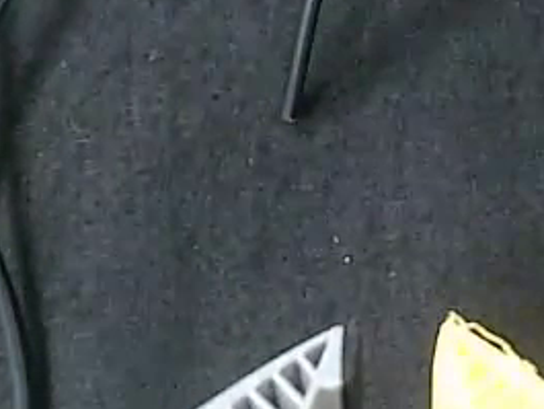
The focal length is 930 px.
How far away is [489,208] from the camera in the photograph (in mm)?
158

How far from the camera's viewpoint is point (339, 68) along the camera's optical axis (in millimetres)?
174

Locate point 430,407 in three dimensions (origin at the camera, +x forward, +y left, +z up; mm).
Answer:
(151, -26, -33)

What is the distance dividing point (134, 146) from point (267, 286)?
0.129 ft

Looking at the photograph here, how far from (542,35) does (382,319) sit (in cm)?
5.8

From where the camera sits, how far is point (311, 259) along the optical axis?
6.51 inches

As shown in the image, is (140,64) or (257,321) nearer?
(257,321)

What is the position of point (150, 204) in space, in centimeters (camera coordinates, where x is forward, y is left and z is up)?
(17.9, 2.2, 0.0)

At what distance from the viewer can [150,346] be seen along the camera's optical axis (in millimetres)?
170

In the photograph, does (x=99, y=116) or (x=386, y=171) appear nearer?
(x=386, y=171)

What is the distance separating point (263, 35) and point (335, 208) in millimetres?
38

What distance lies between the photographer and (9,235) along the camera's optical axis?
186 millimetres

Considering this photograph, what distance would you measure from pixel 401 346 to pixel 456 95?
4.6 centimetres

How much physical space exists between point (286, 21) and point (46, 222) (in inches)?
2.34

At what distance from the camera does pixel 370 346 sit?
0.517 feet

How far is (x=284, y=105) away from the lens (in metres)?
0.175

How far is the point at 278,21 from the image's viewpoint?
181 mm

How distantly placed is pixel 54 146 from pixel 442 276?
0.081 m

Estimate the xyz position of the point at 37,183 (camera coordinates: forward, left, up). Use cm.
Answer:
(18.7, 4.4, 0.4)

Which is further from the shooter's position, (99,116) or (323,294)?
(99,116)

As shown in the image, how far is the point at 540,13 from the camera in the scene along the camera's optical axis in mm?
165
